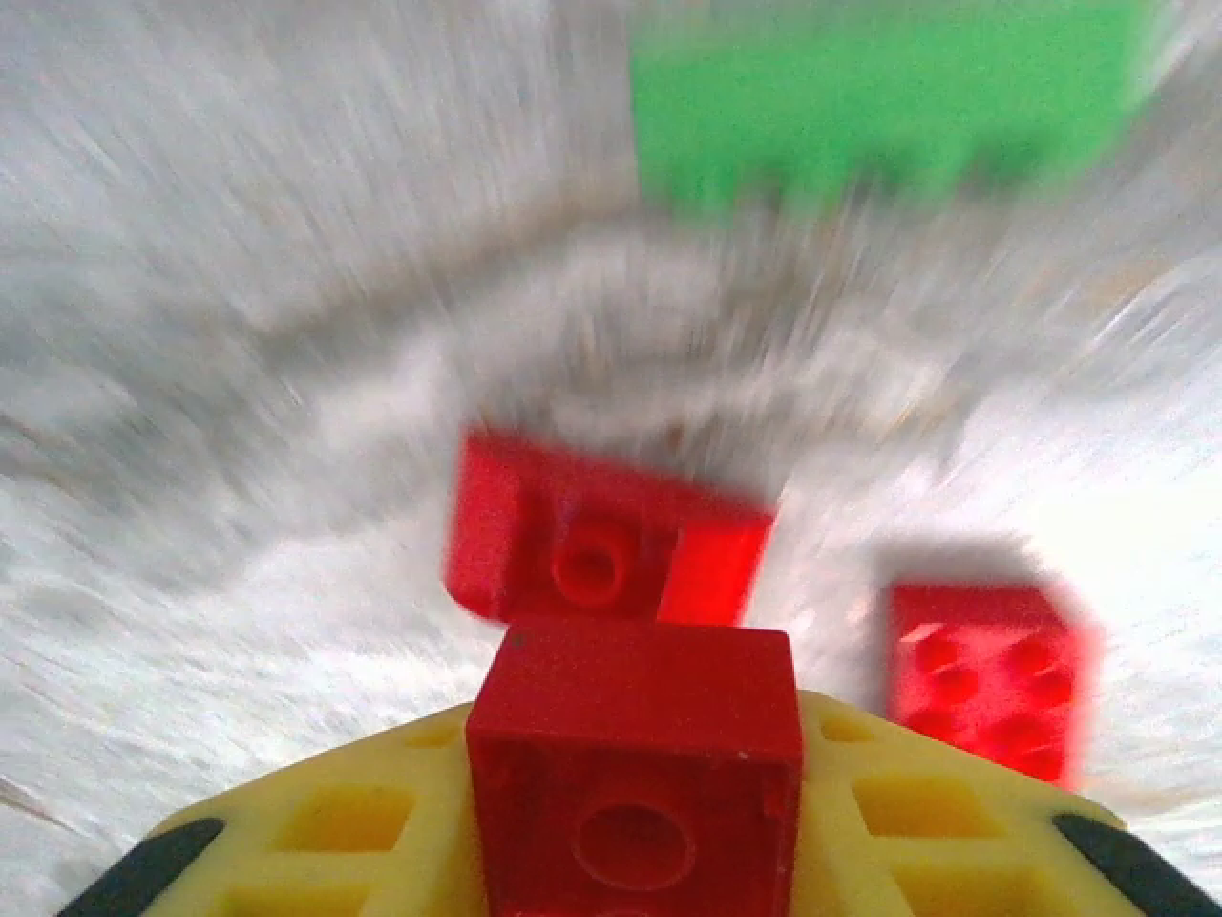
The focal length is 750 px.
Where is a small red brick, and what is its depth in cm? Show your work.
Location: (634, 767)
Edge pixels: (470, 767), (800, 767)
Size in pixels = 800 - 470 = 330 px
Real size ≈ 3.0 cm
Depth = focal length · real size / size in pixels = 750 · 3.0 / 330 = 6.8 cm
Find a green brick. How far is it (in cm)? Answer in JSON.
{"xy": [888, 98], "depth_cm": 9.6}
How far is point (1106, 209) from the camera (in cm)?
12.3
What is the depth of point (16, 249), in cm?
16.3
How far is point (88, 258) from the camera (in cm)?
16.0
